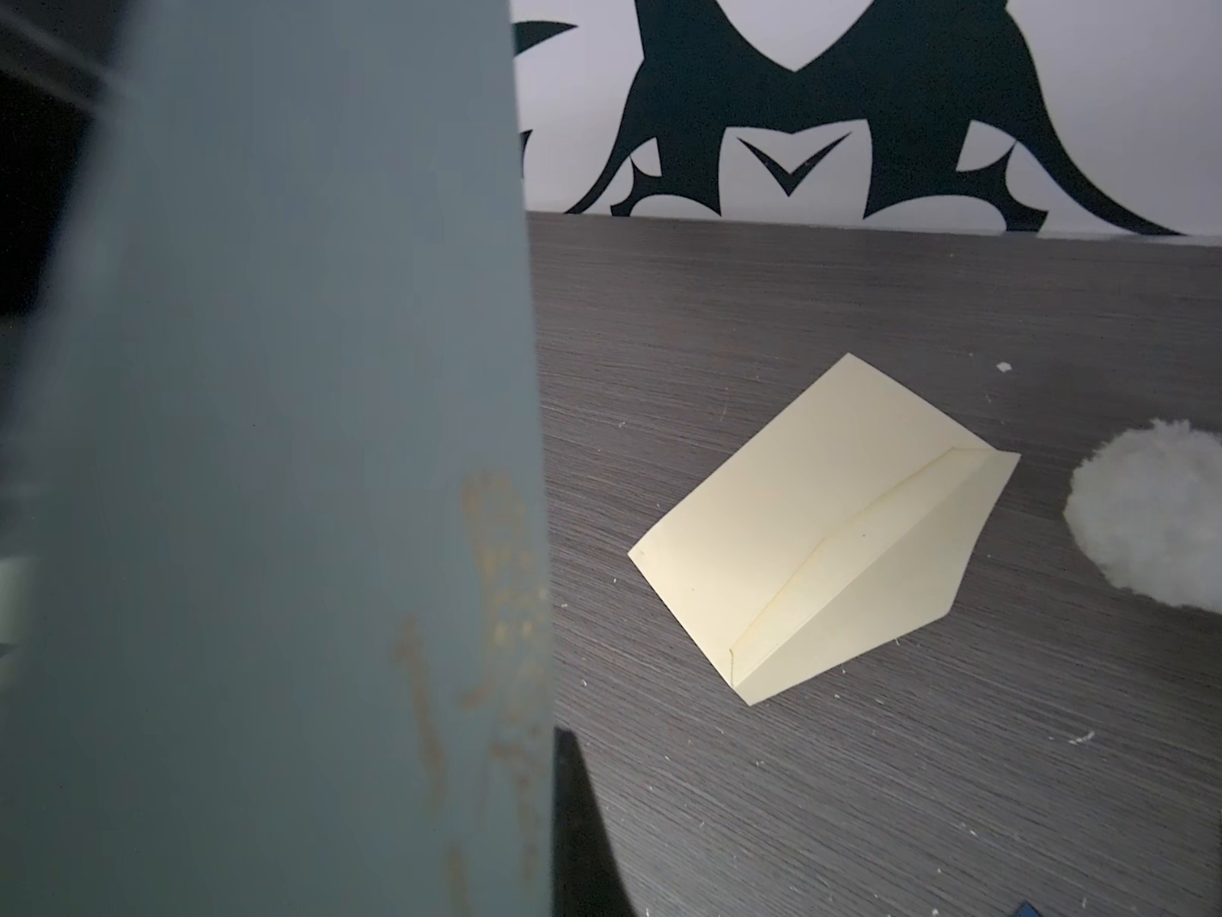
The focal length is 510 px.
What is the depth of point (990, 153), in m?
0.364
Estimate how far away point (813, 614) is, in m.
0.319
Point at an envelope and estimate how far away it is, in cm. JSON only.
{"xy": [810, 555], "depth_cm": 33.5}
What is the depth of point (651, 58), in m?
0.413
